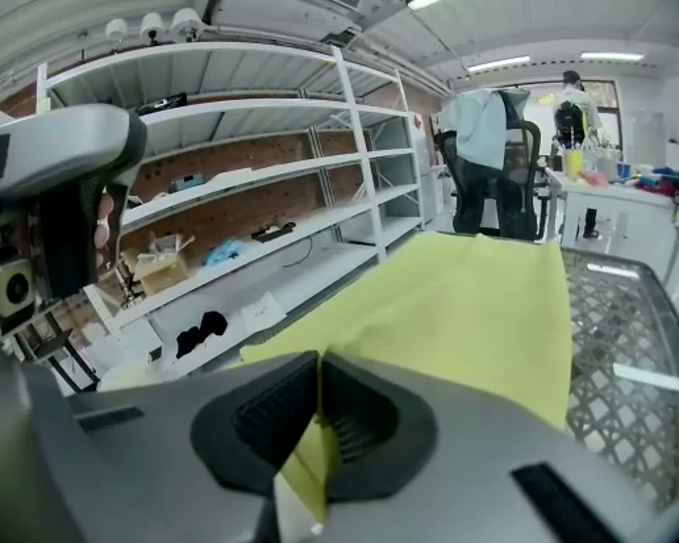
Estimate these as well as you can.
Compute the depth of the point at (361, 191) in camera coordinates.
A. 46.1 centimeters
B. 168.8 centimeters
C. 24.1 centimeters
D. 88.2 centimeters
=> B
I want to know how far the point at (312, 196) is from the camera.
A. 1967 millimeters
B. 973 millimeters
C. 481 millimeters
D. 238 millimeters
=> A
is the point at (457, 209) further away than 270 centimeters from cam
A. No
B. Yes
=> A
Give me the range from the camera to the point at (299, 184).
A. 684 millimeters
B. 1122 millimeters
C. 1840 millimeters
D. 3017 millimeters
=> C
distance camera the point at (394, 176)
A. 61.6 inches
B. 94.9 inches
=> B
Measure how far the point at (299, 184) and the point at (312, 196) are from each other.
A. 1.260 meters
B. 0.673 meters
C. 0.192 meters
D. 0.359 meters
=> C
